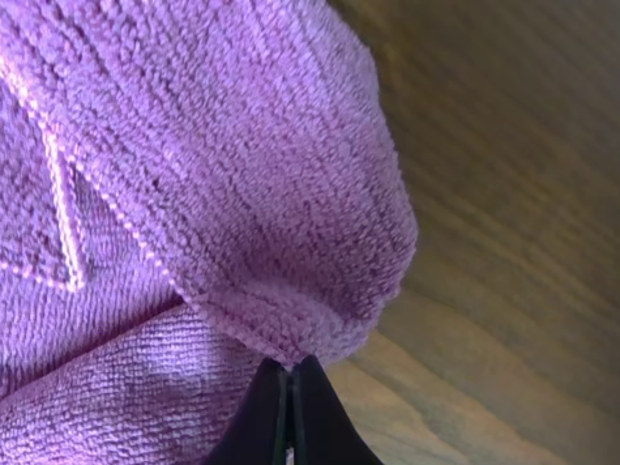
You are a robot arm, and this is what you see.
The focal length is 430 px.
To get my fingers lined up with the purple cloth at (144,221), which way and how far do I move sideways? (in cm)

Left: 3.8 centimeters.

How far forward of the tool tip is the purple cloth at (144,221), along the tool axis? (in cm)

3.4 centimeters.

Per the end effector's camera, does it need to go up or down to point at the purple cloth at (144,221)?

Up.

